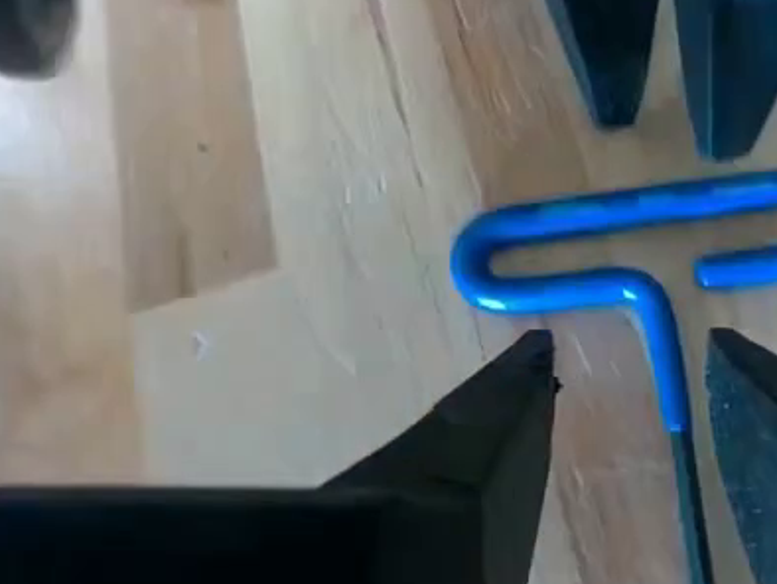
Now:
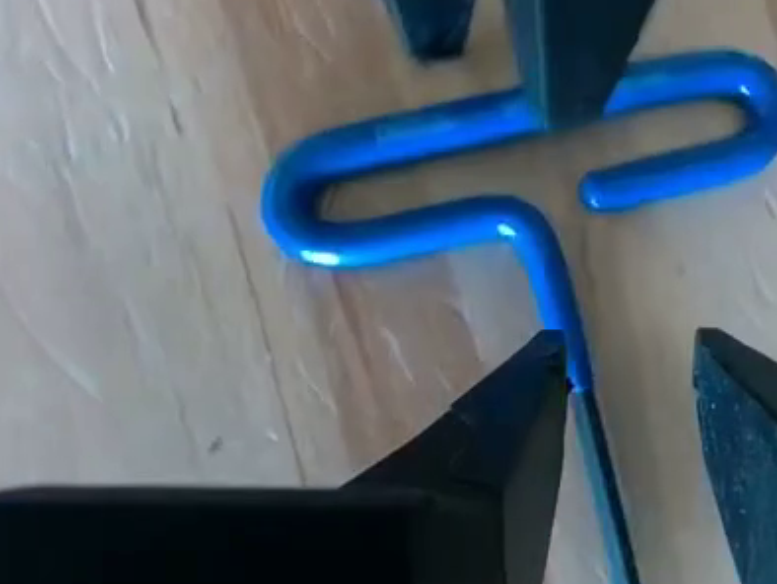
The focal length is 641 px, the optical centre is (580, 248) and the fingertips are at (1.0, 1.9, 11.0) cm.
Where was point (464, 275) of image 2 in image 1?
[602, 330]
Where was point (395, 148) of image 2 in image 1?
[553, 224]
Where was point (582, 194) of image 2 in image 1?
[696, 273]
